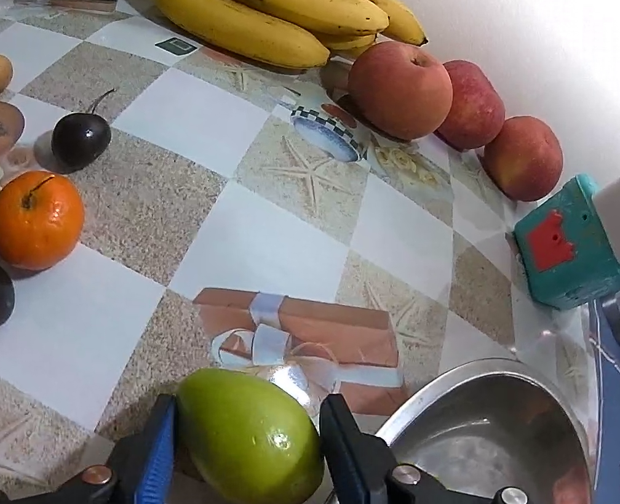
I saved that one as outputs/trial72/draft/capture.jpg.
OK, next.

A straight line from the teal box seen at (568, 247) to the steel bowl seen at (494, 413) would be 14.3 centimeters long.
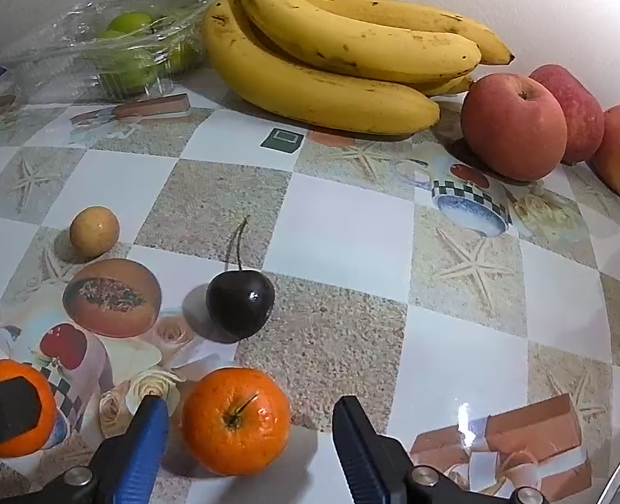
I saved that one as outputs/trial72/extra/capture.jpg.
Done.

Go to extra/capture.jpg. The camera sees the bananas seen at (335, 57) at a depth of 20.3 centimeters.
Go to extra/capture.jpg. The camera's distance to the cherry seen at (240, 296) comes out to 14.0 centimeters.
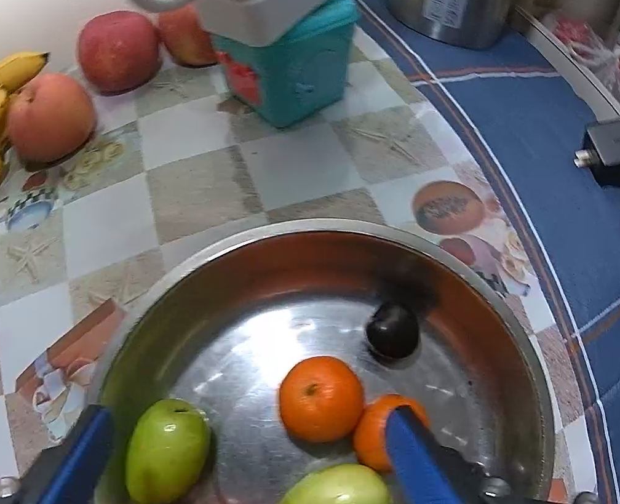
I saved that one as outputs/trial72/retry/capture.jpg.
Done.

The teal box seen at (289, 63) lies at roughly 20.5 centimeters from the camera.
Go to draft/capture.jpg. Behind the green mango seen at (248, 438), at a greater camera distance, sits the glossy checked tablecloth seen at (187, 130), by 8.6 centimeters.
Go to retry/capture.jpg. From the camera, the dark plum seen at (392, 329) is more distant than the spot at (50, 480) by 12.2 centimeters.
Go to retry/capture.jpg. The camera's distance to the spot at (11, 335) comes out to 18.7 centimeters.
